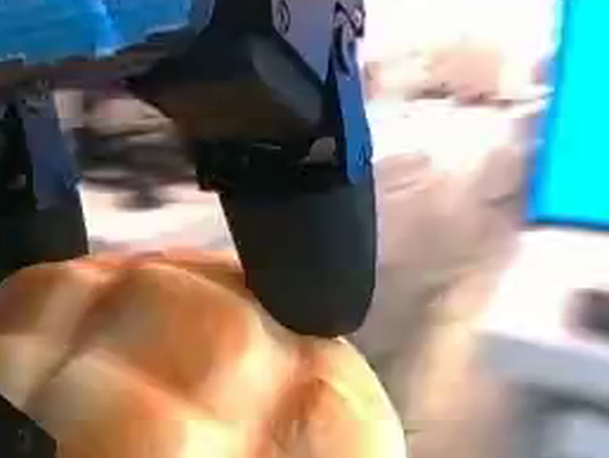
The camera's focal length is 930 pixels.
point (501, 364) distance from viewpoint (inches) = 44.4
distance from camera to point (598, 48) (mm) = 1222
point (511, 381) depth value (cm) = 113.2
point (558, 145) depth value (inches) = 49.0
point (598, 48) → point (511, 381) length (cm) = 43.9
